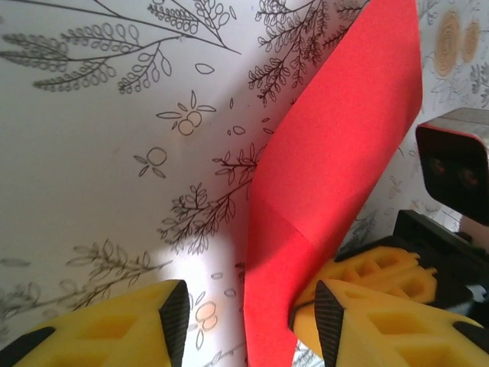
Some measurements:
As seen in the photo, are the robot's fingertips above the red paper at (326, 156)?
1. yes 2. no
2. no
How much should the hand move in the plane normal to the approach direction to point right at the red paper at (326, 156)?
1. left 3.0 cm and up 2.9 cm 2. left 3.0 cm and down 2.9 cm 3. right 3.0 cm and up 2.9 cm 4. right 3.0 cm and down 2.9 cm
3. right 3.0 cm and up 2.9 cm
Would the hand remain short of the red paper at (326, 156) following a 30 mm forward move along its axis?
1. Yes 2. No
1. Yes
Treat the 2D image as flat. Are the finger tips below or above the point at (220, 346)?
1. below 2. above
2. above
